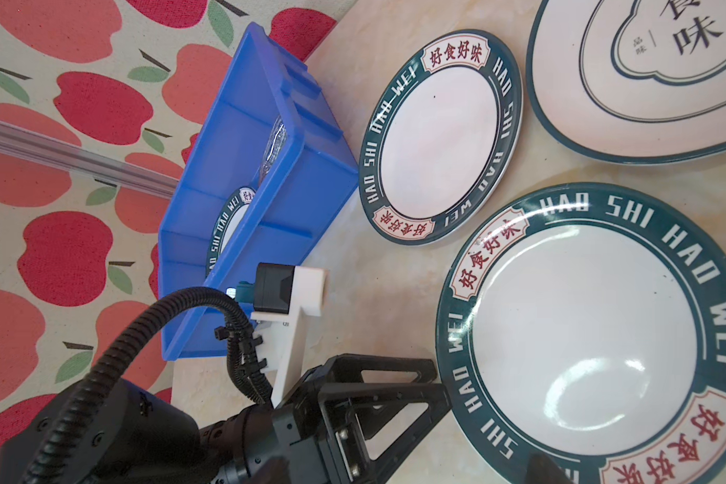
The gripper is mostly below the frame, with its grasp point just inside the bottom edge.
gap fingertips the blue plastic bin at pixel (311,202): 33.5 centimetres.
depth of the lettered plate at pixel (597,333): 21.4 centimetres.
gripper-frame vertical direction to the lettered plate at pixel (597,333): Down.
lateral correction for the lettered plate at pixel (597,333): Right.
